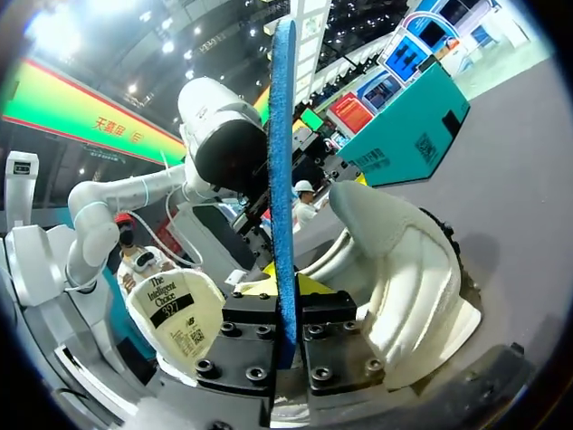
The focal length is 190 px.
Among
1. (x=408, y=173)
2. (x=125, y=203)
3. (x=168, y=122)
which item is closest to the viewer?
(x=408, y=173)

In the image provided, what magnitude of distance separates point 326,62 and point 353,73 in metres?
1.34

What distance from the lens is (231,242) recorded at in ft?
16.85

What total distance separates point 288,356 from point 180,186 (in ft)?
2.14

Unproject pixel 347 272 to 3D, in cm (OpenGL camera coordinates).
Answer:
(4.2, -4.1, -12.6)

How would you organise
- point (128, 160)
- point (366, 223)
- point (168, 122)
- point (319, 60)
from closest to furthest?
point (366, 223) → point (128, 160) → point (168, 122) → point (319, 60)

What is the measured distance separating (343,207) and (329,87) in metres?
9.13

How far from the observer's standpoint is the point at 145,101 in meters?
3.84

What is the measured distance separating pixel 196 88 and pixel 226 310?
1.062ft

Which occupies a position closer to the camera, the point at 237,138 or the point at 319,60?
the point at 237,138

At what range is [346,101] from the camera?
20.926 ft

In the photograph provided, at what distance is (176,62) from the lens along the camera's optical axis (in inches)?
139.35

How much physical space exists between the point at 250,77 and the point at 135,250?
724.3cm

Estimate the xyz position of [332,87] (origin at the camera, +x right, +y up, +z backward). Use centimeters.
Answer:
(204.3, 564.6, -698.8)

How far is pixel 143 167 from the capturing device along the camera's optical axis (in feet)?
17.22

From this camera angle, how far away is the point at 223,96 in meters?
0.22

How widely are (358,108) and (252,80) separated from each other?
4269mm

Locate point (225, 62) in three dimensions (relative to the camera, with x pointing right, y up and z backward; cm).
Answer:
(-202.6, 497.2, -457.7)

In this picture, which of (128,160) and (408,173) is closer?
(408,173)

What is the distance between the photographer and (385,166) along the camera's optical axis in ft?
1.19

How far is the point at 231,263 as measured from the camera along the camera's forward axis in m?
4.96

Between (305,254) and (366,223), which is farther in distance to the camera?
(305,254)

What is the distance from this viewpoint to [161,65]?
10.692ft
